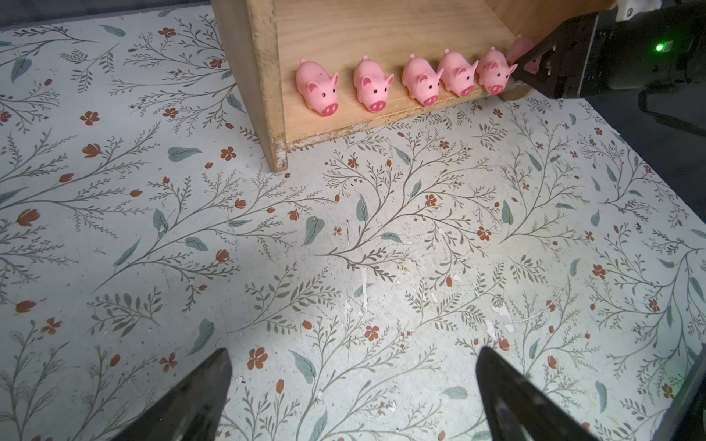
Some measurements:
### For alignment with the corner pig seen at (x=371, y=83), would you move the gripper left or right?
right

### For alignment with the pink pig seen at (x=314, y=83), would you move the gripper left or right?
left

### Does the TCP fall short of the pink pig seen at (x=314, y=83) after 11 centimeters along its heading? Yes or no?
yes

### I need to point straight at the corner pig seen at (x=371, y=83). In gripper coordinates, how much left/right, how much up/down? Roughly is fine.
2 centimeters to the right, 9 centimeters up

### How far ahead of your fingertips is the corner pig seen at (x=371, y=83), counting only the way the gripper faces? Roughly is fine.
20 centimeters

